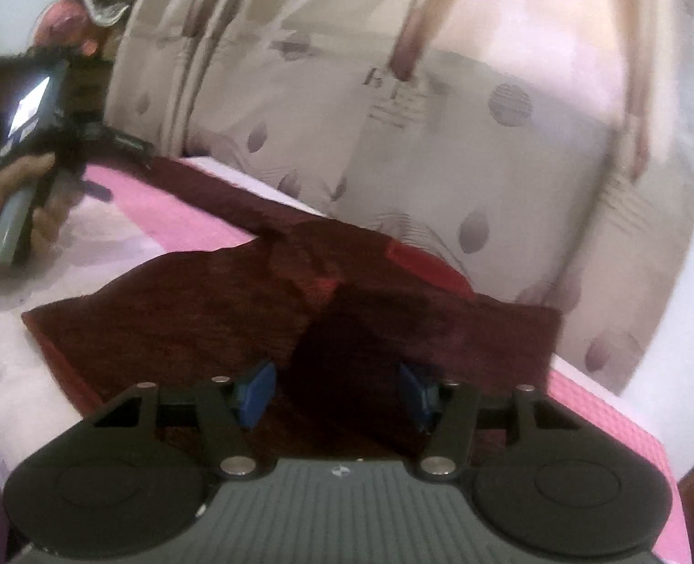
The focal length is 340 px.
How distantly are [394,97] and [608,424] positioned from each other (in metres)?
0.631

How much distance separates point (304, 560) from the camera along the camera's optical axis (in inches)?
1.36

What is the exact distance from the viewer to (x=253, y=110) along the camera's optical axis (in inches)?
27.13

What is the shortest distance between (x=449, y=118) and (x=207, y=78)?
55.5 centimetres

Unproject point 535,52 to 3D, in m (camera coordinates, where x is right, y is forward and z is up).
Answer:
(0.314, 0.408, 0.383)

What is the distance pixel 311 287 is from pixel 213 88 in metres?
0.621

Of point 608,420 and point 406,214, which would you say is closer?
point 608,420

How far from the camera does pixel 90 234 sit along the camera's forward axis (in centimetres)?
31.4

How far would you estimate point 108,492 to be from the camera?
3.9cm

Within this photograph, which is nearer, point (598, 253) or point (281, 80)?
point (598, 253)

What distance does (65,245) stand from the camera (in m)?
0.279

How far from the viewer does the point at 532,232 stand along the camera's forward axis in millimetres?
496

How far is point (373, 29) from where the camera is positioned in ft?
1.709

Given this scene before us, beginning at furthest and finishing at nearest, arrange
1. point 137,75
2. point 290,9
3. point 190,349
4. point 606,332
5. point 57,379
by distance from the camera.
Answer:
point 137,75, point 290,9, point 606,332, point 190,349, point 57,379

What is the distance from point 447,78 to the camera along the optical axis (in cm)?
48.9

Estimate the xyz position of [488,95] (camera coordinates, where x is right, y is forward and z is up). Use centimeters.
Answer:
(23.4, 46.9, 30.8)

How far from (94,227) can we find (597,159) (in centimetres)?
72.0

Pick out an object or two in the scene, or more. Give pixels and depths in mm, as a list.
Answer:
- dark maroon garment [261, 295]: 312 mm
